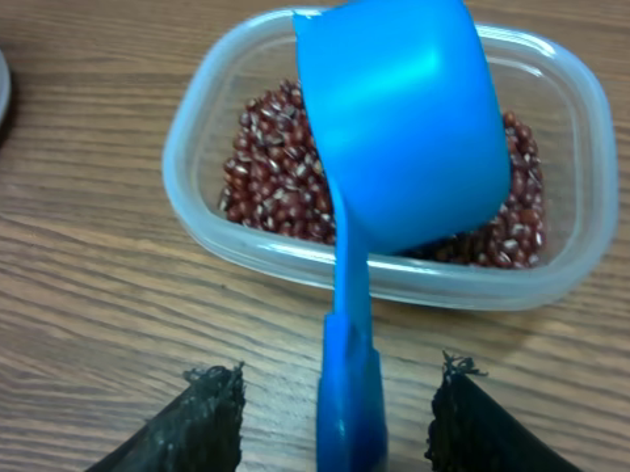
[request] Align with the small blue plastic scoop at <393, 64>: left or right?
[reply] Right, judging by the image.
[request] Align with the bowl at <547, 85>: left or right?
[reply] Right, judging by the image.
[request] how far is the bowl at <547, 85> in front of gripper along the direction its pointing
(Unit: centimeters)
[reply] 10.9 centimeters in the pointing direction.
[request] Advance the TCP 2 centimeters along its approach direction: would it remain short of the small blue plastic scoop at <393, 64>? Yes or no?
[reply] Yes.
